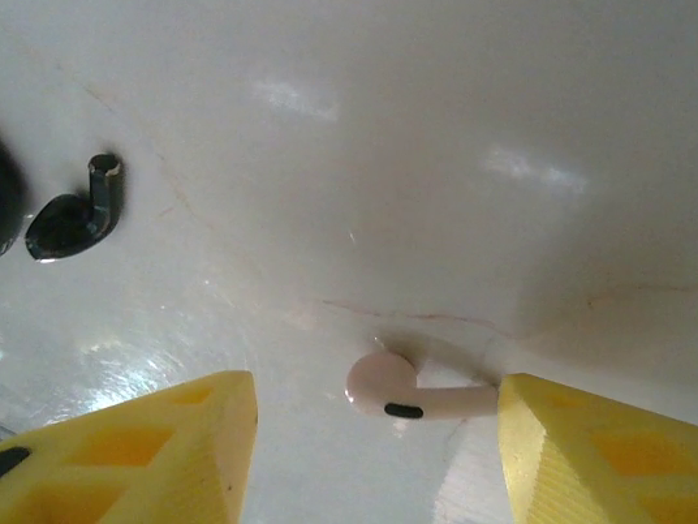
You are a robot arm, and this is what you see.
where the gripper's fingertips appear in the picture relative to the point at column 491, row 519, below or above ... above
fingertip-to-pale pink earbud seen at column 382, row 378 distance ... 1.5 centimetres
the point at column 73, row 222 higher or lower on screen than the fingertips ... higher
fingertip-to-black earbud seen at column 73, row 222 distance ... 7.9 centimetres
